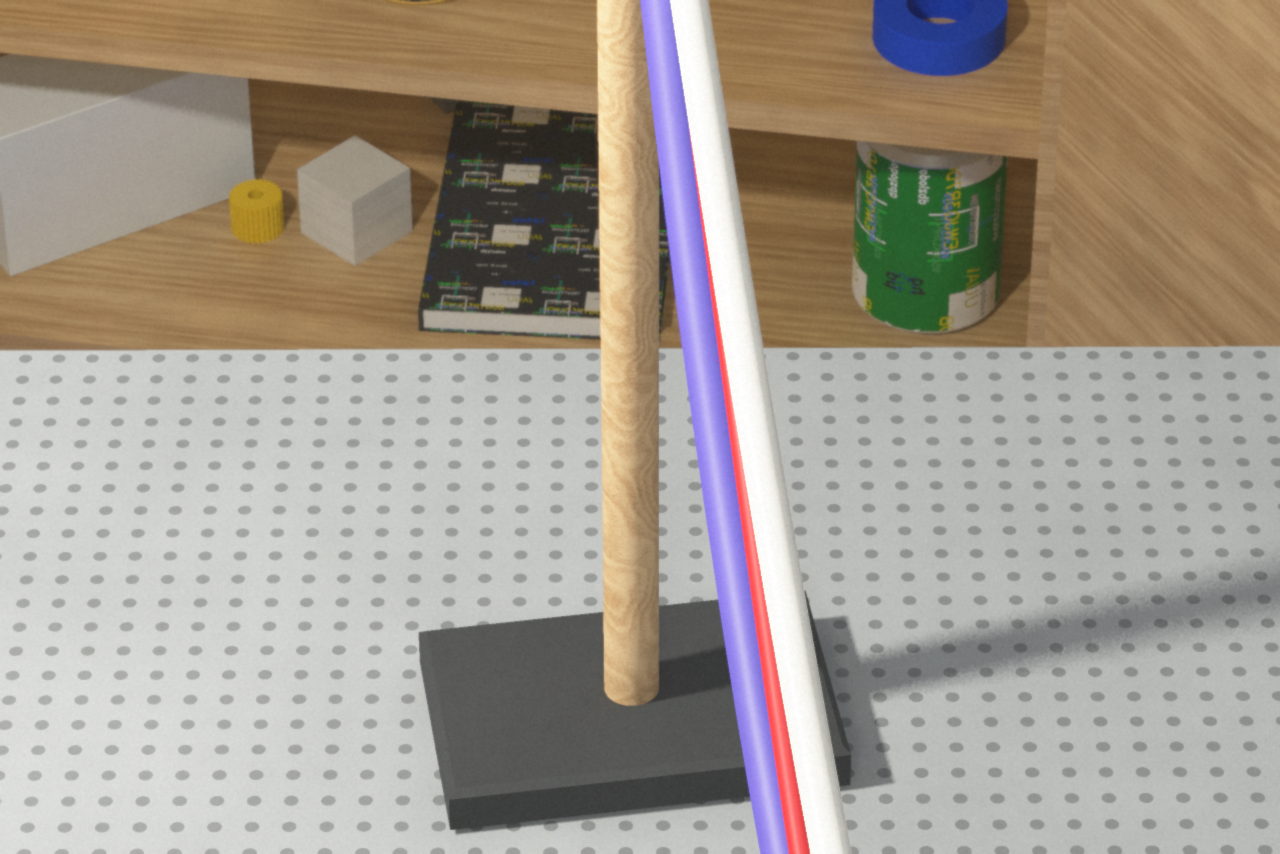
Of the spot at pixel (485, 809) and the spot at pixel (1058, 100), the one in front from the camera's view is the spot at pixel (485, 809).
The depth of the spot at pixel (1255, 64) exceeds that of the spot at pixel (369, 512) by 0.66 metres.
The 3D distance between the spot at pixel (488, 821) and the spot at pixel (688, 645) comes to 0.08 metres.
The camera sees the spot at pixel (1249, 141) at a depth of 2.02 metres.
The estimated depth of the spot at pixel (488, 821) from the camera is 1.24 metres.
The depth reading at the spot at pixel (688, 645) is 1.28 metres.
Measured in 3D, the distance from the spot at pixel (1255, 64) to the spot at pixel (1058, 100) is 0.18 metres.
